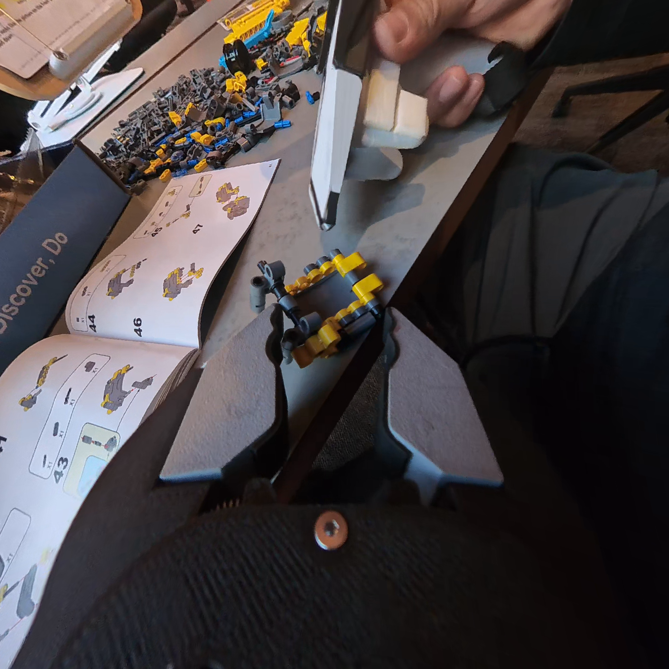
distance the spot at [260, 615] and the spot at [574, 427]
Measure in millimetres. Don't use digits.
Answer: two hundred one millimetres
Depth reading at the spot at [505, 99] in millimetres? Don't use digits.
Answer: one hundred seventy-six millimetres
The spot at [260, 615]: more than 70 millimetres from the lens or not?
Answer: no
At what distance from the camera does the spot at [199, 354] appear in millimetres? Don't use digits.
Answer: one hundred seventy-three millimetres
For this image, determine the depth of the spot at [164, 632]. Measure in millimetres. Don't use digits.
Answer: thirty-nine millimetres
